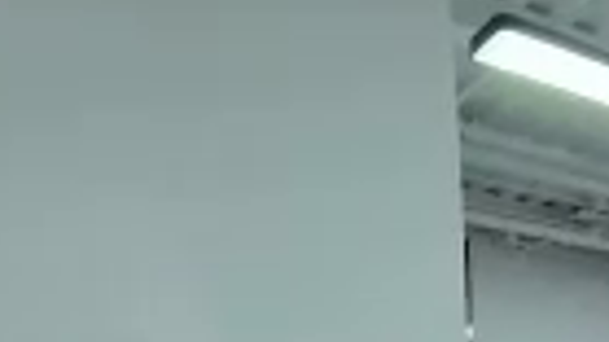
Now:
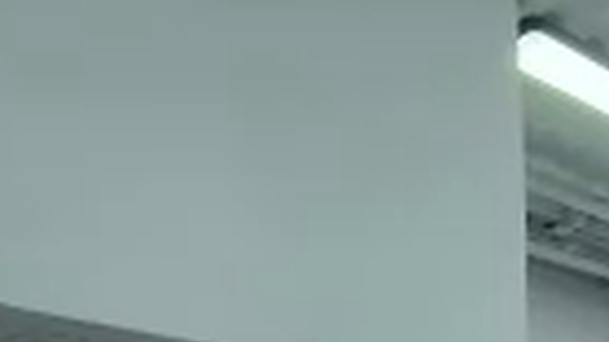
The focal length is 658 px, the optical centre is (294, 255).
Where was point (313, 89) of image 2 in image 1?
[238, 132]
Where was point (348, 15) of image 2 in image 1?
[271, 56]
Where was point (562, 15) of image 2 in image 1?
[544, 5]
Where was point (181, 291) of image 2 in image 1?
[121, 328]
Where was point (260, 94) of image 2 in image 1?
[187, 143]
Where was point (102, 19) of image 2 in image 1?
[39, 95]
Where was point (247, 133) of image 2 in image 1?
[175, 181]
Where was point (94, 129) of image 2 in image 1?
[36, 194]
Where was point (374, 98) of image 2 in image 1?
[299, 132]
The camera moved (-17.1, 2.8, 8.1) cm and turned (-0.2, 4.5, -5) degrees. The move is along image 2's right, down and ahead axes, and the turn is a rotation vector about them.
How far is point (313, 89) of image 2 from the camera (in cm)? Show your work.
Same point in image 1: (238, 132)
Lens distortion: small
Without the rotation = (238, 132) rotated by (0.2, -4.5, 5) degrees = (197, 122)
Shift in x = 197 − 313 = -116 px
Pixels from centre = 197 − 294 = -97 px
Depth = (focal length × move right − pixels from centre × move ahead) / shift = (658 × (-17.1) − (-97) × 8.1) / (-116) = (-11251.8 − (-785.7)) / (-116) = -10466.1 / (-116) = 90.2 cm
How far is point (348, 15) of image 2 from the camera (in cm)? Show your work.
Same point in image 1: (271, 56)
Lens distortion: too large to triangulate
Depth ≈ 95.2 cm
